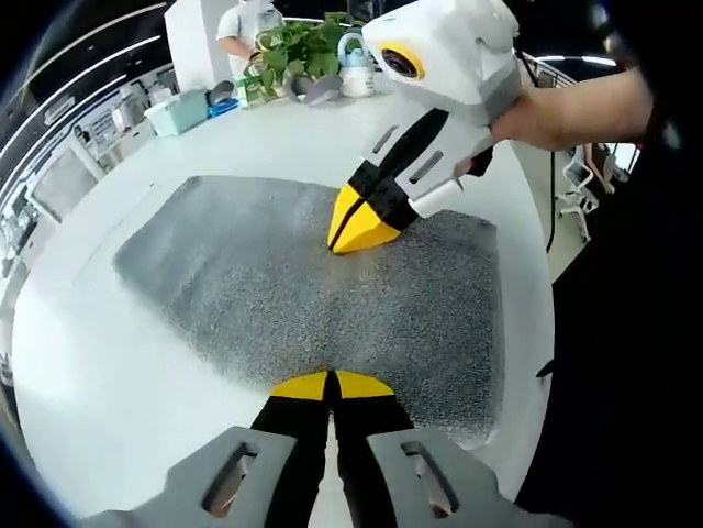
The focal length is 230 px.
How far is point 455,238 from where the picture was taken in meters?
0.177

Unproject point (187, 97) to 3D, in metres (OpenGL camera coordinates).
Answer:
(-0.469, 0.520, -0.447)

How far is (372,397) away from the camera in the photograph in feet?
0.264

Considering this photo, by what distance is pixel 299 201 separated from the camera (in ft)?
0.692

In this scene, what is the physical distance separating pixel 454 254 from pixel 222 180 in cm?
26.3

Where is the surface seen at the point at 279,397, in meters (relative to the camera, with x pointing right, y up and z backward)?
(-0.024, -0.050, -0.078)

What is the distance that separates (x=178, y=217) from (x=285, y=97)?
0.596 meters

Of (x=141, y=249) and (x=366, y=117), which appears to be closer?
(x=141, y=249)

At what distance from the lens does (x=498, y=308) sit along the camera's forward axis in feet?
0.464

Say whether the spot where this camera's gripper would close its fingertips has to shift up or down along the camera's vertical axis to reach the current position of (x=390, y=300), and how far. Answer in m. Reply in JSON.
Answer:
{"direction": "up", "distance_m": 0.030}

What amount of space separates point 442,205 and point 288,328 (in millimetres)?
117

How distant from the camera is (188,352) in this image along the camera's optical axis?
4.92 inches

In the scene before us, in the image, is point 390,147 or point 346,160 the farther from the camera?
point 346,160

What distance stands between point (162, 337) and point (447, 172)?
8.67 inches

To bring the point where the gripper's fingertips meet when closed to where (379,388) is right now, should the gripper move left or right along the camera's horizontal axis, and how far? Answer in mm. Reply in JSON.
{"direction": "right", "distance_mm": 19}

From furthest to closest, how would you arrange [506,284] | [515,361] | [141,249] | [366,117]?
[366,117]
[141,249]
[506,284]
[515,361]

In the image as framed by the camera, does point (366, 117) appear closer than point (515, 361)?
No

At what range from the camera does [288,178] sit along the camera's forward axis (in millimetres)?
252

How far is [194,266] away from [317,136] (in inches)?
11.02

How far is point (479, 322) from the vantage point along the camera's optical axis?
13.2 cm

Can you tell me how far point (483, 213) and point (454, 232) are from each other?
66mm

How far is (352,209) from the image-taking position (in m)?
0.161

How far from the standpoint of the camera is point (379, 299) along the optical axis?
14.4cm

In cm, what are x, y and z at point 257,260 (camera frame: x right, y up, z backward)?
(-6.2, 0.6, -16.6)

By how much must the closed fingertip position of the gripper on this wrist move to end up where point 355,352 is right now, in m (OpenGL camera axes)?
(0.011, 0.003, -0.001)

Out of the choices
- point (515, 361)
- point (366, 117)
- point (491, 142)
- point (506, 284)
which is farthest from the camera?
point (366, 117)

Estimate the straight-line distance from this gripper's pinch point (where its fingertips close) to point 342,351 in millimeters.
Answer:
5
